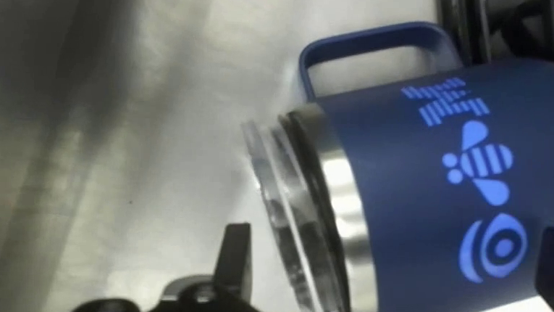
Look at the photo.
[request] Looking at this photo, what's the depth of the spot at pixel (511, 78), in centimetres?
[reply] 17.8 centimetres
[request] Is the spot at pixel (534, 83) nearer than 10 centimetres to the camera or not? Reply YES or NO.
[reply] NO
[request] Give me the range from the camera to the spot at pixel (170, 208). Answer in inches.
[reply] 9.1 inches
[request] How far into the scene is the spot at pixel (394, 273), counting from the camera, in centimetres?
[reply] 15.6 centimetres
